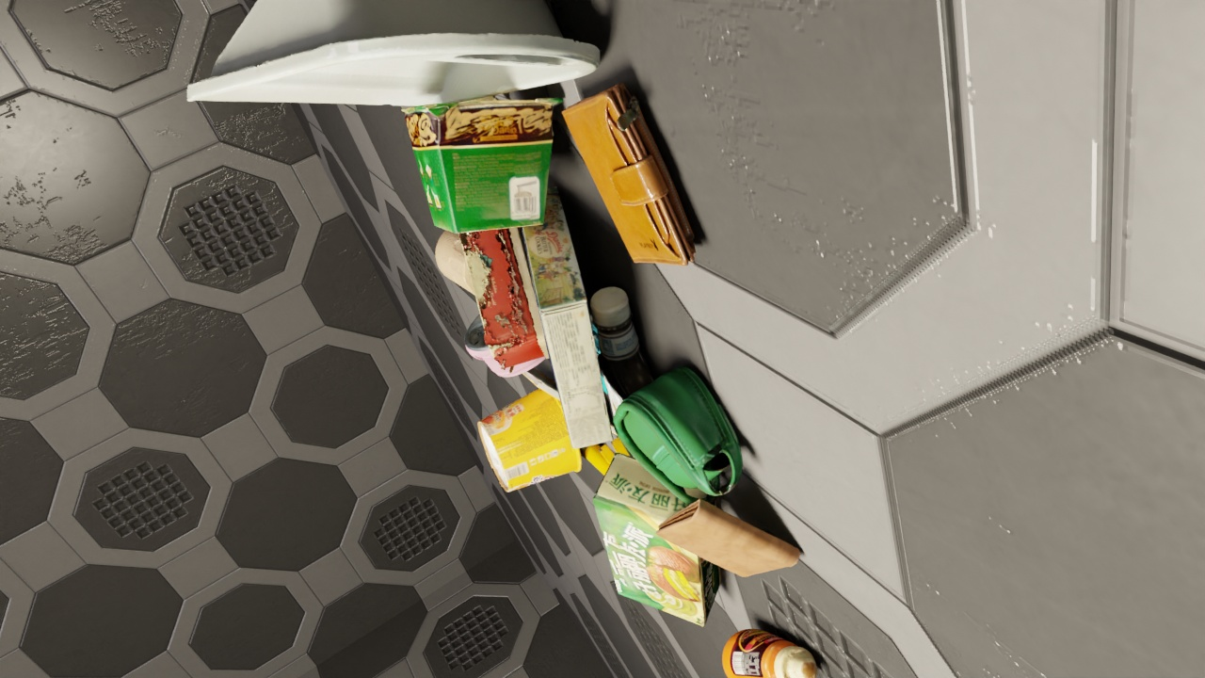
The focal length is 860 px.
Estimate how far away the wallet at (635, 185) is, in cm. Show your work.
Opposite edges: (598, 92), (674, 265)
Physical size ≈ 13.6 cm
Apparent size = √((674 - 598)² + (265 - 92)²) = 189 px
Distance = focal length · physical size / apparent size = 860 · 13.6 / 189 = 61.9 cm
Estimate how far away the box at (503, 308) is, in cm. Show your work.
Opposite edges: (489, 230), (518, 370)
Physical size ≈ 16.0 cm
Apparent size = √((518 - 489)² + (370 - 230)²) = 143 px
Distance = focal length · physical size / apparent size = 860 · 16.0 / 143 = 96.2 cm
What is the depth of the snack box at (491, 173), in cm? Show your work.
Opposite edges: (408, 137), (553, 137)
Physical size ≈ 12.2 cm
Apparent size = 553 - 408 = 145 px
Distance = focal length · physical size / apparent size = 860 · 12.2 / 145 = 72.4 cm
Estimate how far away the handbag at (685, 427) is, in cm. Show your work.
Opposite edges: (646, 385), (723, 495)
Physical size ≈ 12.1 cm
Apparent size = √((723 - 646)² + (495 - 385)²) = 134 px
Distance = focal length · physical size / apparent size = 860 · 12.1 / 134 = 77.7 cm
